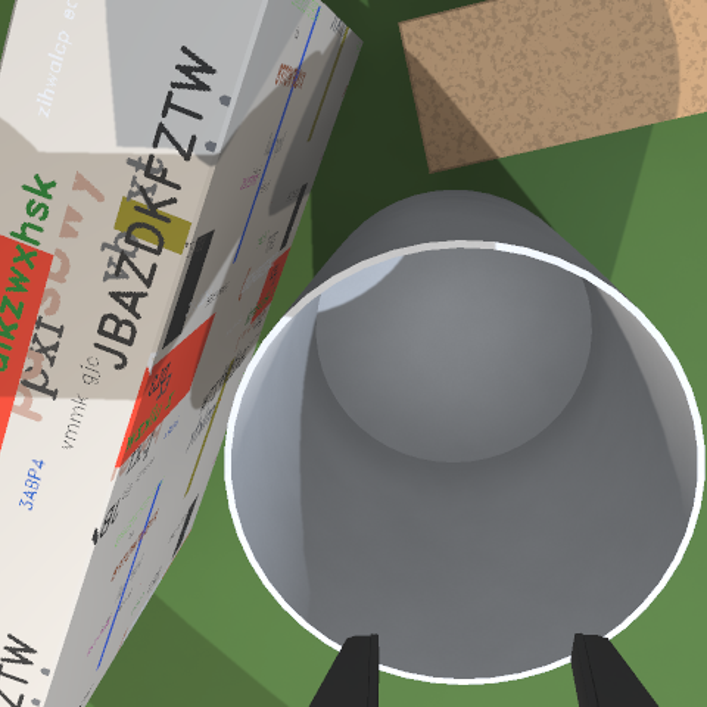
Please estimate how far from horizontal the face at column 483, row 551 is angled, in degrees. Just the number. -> 90
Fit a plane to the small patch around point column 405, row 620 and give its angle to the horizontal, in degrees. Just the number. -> 90
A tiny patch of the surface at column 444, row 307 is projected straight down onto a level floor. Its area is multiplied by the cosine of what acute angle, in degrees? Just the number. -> 0
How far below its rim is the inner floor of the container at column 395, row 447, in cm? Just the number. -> 13.2
